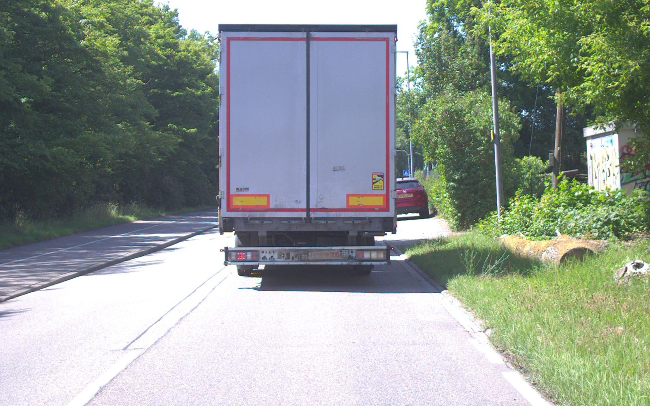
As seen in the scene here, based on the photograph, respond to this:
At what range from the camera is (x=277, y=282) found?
17.9 m

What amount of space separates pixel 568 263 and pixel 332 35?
4.49 m

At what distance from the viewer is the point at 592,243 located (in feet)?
52.7

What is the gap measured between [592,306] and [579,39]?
7741 millimetres

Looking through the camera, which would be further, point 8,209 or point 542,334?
point 8,209

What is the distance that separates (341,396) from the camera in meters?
8.21

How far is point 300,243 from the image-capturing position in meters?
18.8

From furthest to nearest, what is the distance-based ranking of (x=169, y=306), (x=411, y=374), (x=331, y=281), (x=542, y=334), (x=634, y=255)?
(x=331, y=281), (x=634, y=255), (x=169, y=306), (x=542, y=334), (x=411, y=374)

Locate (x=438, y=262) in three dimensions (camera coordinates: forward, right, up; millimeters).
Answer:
(19749, 1968, -1079)

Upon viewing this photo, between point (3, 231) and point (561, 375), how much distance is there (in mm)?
30483

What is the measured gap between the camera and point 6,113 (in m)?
38.9

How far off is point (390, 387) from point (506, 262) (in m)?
9.56

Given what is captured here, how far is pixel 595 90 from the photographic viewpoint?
58.8 ft

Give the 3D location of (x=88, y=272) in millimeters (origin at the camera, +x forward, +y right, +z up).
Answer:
(23422, -4723, -1476)

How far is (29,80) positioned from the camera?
39.9 m

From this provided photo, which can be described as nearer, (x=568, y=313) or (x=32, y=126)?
(x=568, y=313)

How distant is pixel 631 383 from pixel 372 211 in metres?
8.85

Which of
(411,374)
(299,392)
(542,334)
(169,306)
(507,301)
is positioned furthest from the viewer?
(169,306)

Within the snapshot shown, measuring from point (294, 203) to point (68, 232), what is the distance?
85.9ft

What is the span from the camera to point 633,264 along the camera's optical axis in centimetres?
1422

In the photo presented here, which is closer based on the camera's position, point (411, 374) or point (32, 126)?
point (411, 374)

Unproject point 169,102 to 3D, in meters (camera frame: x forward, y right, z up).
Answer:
(70.60, -9.34, 5.87)

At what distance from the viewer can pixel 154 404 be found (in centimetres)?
802
